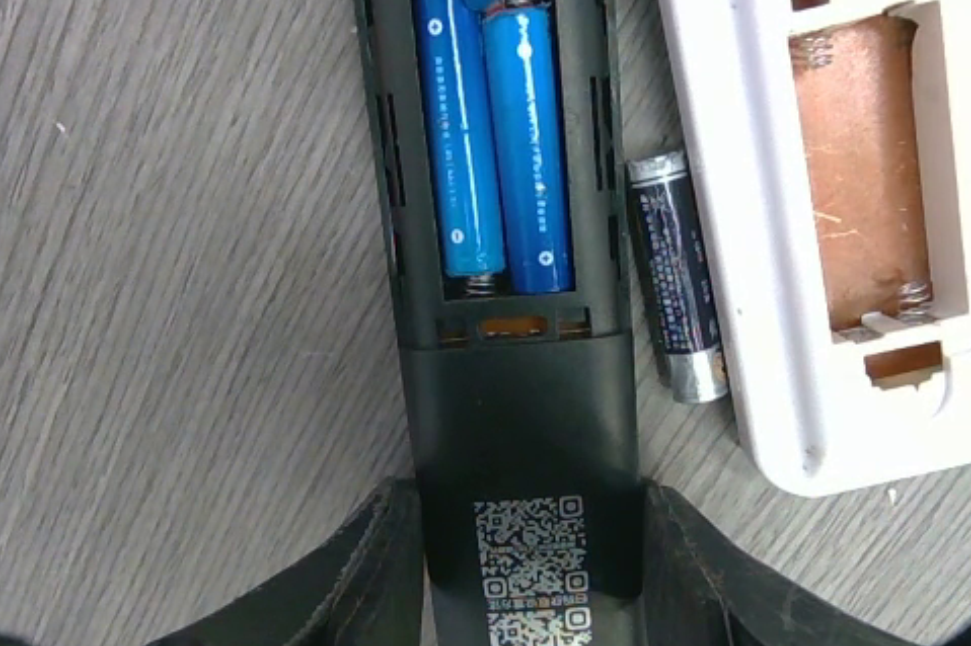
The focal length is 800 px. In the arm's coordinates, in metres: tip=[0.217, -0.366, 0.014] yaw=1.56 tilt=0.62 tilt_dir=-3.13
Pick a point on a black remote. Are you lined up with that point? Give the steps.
Black remote: pixel (511, 436)
Going straight down, the gripper lands at: (535, 498)
Offset right in the picture ≈ -0.003 m
Offset up in the picture ≈ 0.016 m
Picture right, in the arm's axes = (cos(yaw), sin(yaw)) = (cos(1.56), sin(1.56)) = (0.011, 1.000)
Picture up, in the arm's axes = (-sin(yaw), cos(yaw)) = (-1.000, 0.011)
Move = offset right × picture right + offset up × picture up = -0.003 × (0.011, 1.000) + 0.016 × (-1.000, 0.011) = (-0.016, -0.003) m
Target = tip + move = (0.217, -0.366) + (-0.016, -0.003) = (0.201, -0.369) m
Length of the move = √((-0.016)² + (-0.003)²) = 0.016 m
Lined up (within 0.02 m)? 0.016 < 0.02, so yes
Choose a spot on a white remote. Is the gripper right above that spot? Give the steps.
White remote: pixel (856, 195)
Going straight down, the gripper lands at: (535, 498)
Offset right in the picture ≈ 0.051 m
Offset up in the picture ≈ 0.056 m
Picture right, in the arm's axes = (cos(yaw), sin(yaw)) = (cos(1.56), sin(1.56)) = (0.011, 1.000)
Picture up, in the arm's axes = (-sin(yaw), cos(yaw)) = (-1.000, 0.011)
Move = offset right × picture right + offset up × picture up = 0.051 × (0.011, 1.000) + 0.056 × (-1.000, 0.011) = (-0.055, 0.052) m
Target = tip + move = (0.217, -0.366) + (-0.055, 0.052) = (0.162, -0.314) m
Length of the move = √((-0.055)² + 0.052²) = 0.076 m
Lined up (within 0.02 m)? 0.076 ≥ 0.02, so no
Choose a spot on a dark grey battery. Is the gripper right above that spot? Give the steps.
Dark grey battery: pixel (682, 276)
Going straight down, the gripper lands at: (535, 498)
Offset right in the picture ≈ 0.025 m
Offset up in the picture ≈ 0.042 m
Picture right, in the arm's axes = (cos(yaw), sin(yaw)) = (cos(1.56), sin(1.56)) = (0.011, 1.000)
Picture up, in the arm's axes = (-sin(yaw), cos(yaw)) = (-1.000, 0.011)
Move = offset right × picture right + offset up × picture up = 0.025 × (0.011, 1.000) + 0.042 × (-1.000, 0.011) = (-0.042, 0.025) m
Target = tip + move = (0.217, -0.366) + (-0.042, 0.025) = (0.175, -0.341) m
Length of the move = √((-0.042)² + 0.025²) = 0.049 m
Lined up (within 0.02 m)? 0.049 ≥ 0.02, so no
